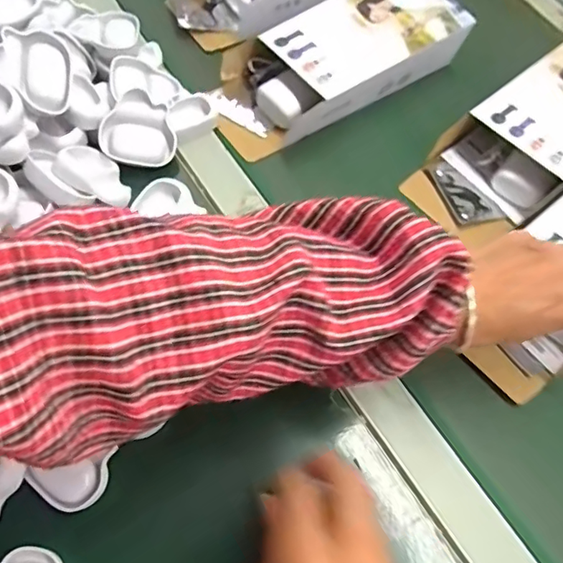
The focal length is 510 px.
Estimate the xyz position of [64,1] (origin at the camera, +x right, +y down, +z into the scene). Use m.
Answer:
(-0.206, -0.263, 0.487)

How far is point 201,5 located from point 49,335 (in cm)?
48.6

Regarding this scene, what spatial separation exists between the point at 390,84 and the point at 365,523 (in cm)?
40.7

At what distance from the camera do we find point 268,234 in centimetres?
26.0

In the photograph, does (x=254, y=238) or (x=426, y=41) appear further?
(x=426, y=41)

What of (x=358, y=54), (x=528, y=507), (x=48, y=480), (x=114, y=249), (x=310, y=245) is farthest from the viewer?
(x=358, y=54)

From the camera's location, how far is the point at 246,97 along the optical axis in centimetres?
51.7

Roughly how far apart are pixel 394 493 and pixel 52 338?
0.26 m

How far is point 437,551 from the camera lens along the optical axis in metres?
0.33

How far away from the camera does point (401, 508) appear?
0.34 metres

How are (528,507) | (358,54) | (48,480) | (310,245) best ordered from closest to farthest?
(310,245), (48,480), (528,507), (358,54)

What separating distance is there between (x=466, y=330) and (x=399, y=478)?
0.388 feet

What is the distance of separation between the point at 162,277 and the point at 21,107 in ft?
0.81

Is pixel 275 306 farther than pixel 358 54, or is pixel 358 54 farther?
pixel 358 54

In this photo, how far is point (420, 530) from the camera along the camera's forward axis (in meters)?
0.34

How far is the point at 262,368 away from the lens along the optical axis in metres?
0.27

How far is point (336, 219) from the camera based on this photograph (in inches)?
11.43

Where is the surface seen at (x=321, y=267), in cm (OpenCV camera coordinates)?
(2.0, -0.7, 26.6)

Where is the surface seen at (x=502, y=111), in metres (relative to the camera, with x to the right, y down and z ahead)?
(0.184, -0.142, 0.458)

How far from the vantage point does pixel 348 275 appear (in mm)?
272

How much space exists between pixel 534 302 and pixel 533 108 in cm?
23.3

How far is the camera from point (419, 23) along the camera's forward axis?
494 millimetres

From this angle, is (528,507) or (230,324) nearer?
(230,324)
